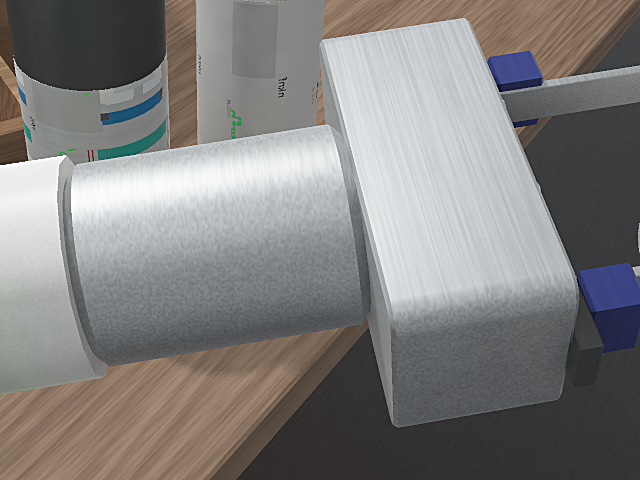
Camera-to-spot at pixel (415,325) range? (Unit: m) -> ~0.248 m
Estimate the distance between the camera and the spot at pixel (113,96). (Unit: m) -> ~0.508 m
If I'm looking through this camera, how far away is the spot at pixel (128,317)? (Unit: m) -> ~0.273 m
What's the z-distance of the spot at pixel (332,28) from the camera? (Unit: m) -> ~0.856 m
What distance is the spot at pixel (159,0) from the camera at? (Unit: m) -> ~0.502 m
